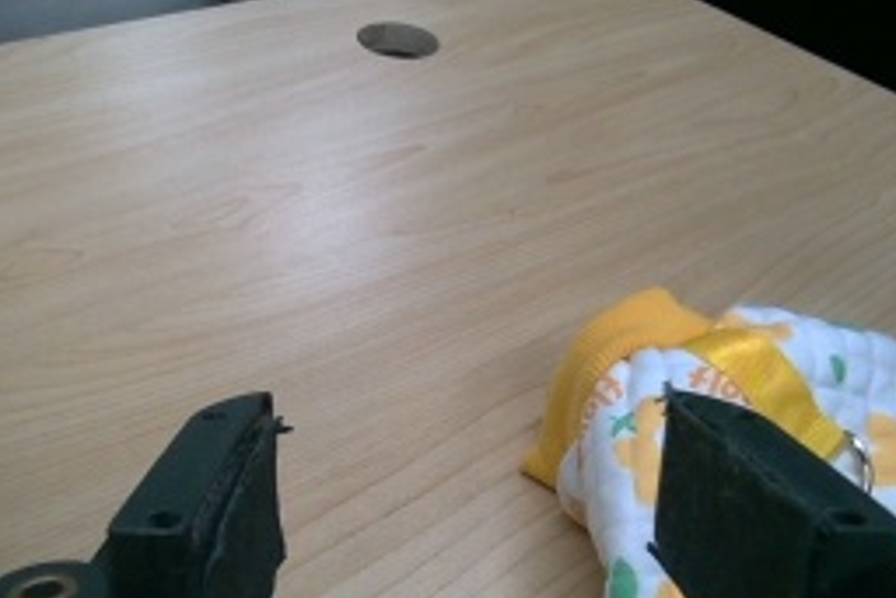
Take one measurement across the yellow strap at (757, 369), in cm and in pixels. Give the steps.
Real size ≈ 4.6 cm
Edges: (710, 329), (843, 443)
Apparent size = √((843 − 710)² + (443 − 329)²) = 175 px
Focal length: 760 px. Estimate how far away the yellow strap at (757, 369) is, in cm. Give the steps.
Depth = focal length × real size ÷ apparent size = 760 × 4.6 ÷ 175 = 20.0 cm
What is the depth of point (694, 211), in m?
0.358
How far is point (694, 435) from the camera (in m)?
0.091
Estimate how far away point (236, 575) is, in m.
0.080
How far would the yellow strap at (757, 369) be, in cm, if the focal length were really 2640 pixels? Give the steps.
Depth = focal length × real size ÷ apparent size = 2640 × 4.6 ÷ 175 = 69.4 cm
